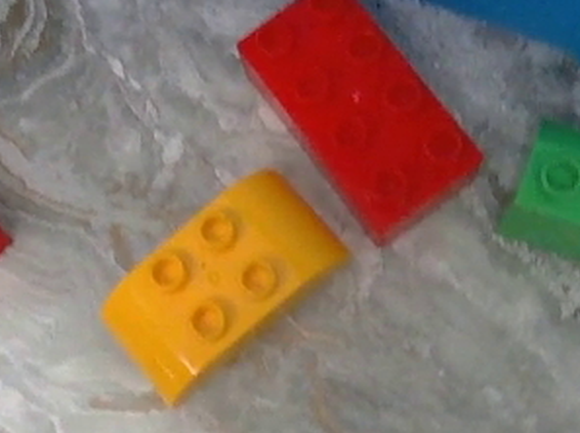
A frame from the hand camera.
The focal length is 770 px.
If a robot asked for the item further left, in the camera's view, chose wrongly, which did it take, the orange-yellow lego at (237, 264) or the long red lego at (358, 106)? the long red lego
If this photo were flipped vertically, top to bottom, would the long red lego at (358, 106) be on the right or left side of the orange-yellow lego at (237, 264)? right
